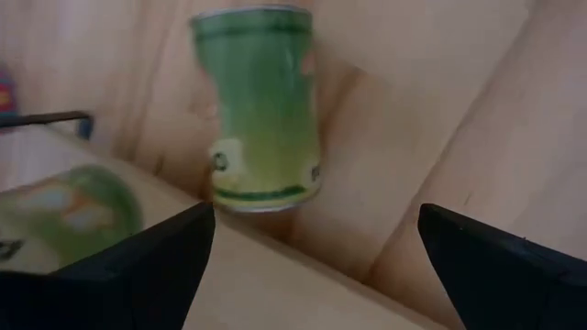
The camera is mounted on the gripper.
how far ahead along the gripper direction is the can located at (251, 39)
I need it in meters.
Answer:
0.049
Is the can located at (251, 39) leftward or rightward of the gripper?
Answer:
left
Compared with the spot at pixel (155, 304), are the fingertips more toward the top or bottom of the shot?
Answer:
top
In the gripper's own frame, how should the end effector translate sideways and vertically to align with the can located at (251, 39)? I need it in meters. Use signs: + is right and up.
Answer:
-0.030, 0.064
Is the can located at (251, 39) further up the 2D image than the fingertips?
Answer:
yes
